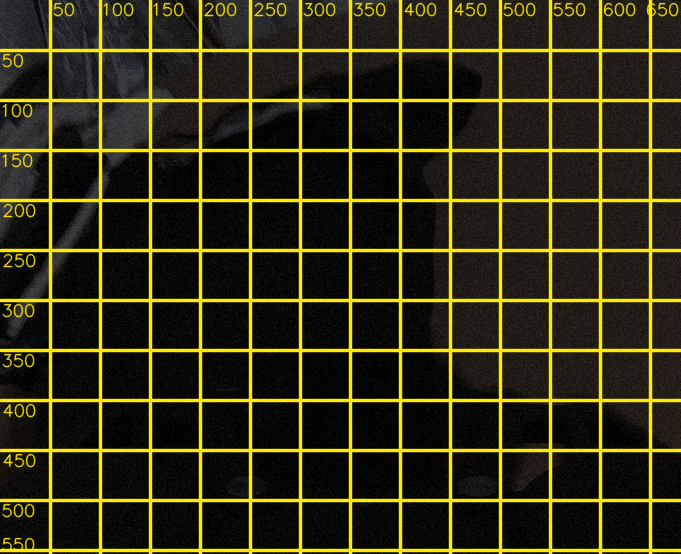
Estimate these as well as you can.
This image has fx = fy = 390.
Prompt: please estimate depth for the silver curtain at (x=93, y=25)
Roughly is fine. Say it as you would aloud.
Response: nine hundred thirty-two millimetres

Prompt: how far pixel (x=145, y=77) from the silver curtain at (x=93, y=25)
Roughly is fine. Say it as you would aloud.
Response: two hundred ninety-three millimetres

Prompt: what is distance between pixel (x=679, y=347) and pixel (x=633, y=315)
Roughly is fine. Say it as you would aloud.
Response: thirty-one millimetres

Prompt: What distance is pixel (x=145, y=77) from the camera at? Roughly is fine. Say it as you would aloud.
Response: one thousand one hundred thirty-eight millimetres

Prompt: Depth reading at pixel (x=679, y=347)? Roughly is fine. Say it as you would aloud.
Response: one hundred thirty-six millimetres

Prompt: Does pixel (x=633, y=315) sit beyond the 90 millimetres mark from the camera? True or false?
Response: true

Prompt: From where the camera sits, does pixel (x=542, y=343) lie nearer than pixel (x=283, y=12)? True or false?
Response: true

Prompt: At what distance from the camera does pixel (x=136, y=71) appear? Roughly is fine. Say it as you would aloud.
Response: one thousand one hundred nine millimetres

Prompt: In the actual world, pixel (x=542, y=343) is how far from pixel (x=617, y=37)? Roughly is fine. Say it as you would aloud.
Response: three hundred seventy-five millimetres

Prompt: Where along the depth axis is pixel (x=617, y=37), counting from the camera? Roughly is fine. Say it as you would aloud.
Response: two hundred eighty-seven millimetres

